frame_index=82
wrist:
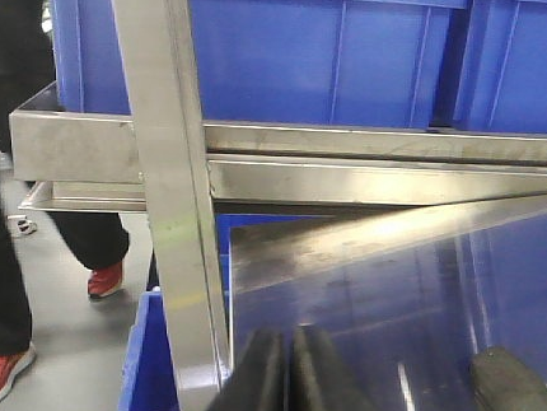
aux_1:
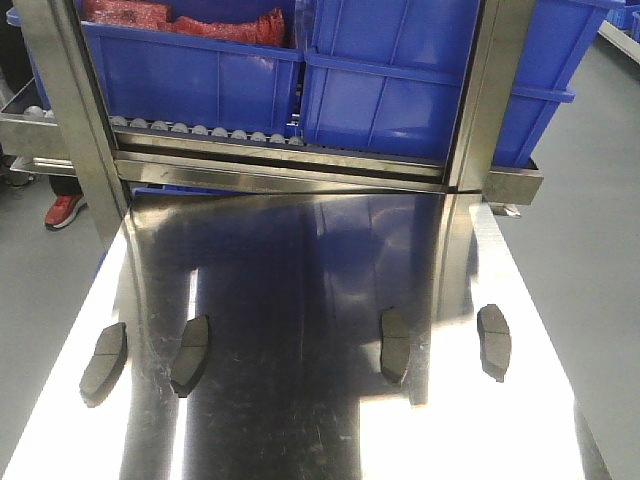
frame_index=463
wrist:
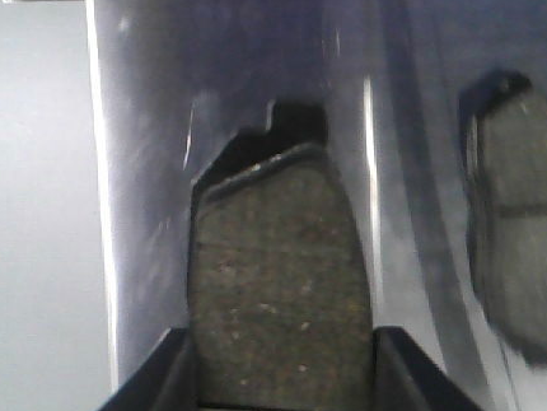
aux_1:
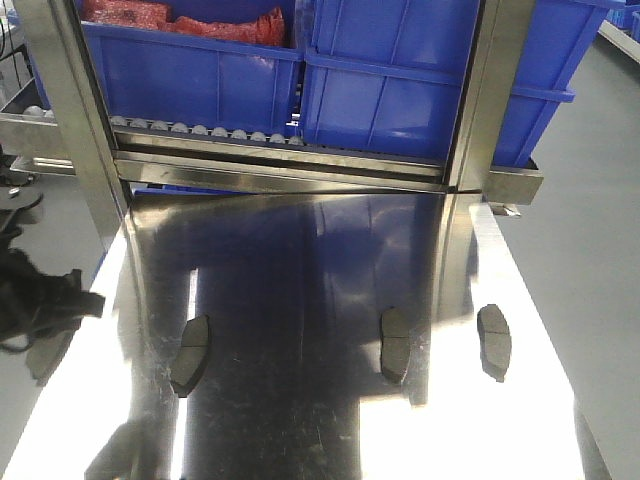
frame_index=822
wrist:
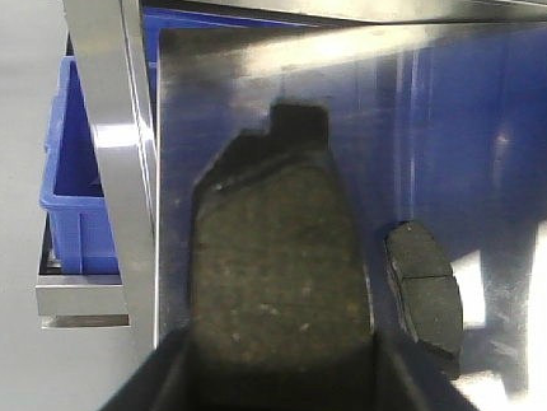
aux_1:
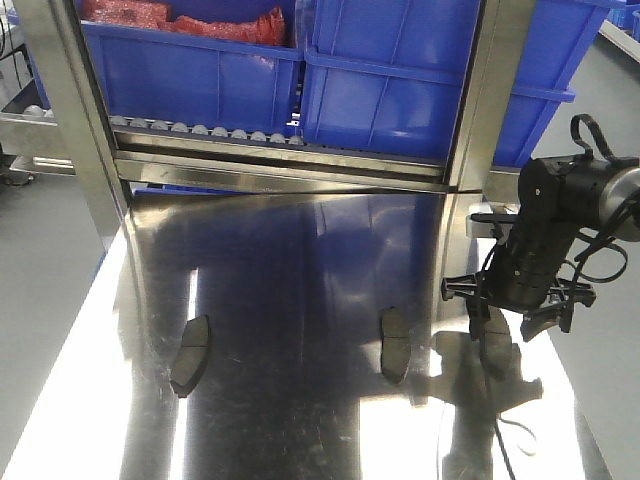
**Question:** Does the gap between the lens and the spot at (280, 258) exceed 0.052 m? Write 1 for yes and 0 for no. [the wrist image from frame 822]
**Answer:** 1

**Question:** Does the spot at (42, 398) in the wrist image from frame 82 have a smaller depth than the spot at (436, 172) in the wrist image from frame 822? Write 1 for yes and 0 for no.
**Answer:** 0

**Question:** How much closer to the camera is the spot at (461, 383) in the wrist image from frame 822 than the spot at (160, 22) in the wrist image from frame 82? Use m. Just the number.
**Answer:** 0.222

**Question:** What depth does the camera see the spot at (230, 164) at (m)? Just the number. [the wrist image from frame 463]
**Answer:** 0.242

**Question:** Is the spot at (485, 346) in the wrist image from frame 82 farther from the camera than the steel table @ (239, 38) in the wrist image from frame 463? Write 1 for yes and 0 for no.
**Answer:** 1

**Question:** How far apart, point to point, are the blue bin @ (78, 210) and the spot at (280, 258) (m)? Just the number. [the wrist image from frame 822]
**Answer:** 0.778

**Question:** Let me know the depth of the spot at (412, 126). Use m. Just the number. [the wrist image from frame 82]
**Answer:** 0.769

